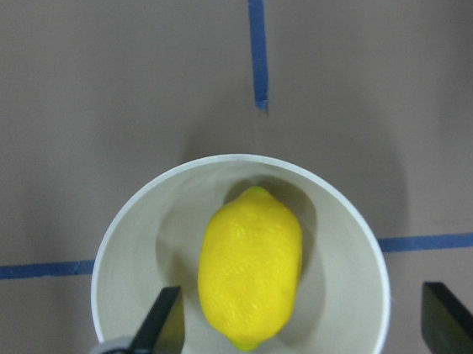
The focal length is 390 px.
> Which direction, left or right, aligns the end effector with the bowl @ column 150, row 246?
left
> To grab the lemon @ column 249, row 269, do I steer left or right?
left
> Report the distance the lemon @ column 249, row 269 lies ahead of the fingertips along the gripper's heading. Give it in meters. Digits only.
0.043
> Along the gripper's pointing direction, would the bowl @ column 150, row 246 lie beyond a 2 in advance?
yes
